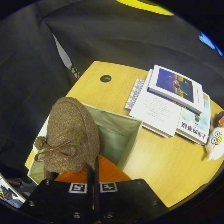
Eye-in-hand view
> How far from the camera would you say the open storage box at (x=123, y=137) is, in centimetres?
Approximately 35.4 cm.
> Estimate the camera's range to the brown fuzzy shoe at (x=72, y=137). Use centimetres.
Roughly 10.7 cm.
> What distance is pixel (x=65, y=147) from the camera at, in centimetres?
9.8 cm.
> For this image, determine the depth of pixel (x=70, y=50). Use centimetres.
Around 58.1 cm.
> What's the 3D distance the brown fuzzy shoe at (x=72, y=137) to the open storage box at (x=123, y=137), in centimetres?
I get 27.1 cm.
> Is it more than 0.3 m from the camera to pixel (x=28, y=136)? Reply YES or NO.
YES
